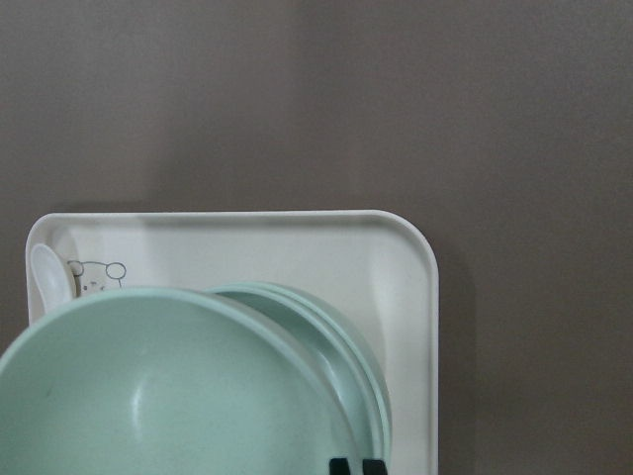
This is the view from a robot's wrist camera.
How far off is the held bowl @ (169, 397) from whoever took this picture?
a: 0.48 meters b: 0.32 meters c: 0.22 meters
c
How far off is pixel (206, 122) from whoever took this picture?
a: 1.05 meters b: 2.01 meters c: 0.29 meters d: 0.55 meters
c
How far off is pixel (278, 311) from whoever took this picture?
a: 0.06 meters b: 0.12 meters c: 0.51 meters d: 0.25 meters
d
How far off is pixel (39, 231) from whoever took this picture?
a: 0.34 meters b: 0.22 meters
a
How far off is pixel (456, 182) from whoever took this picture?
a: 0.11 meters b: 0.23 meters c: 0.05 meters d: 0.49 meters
b
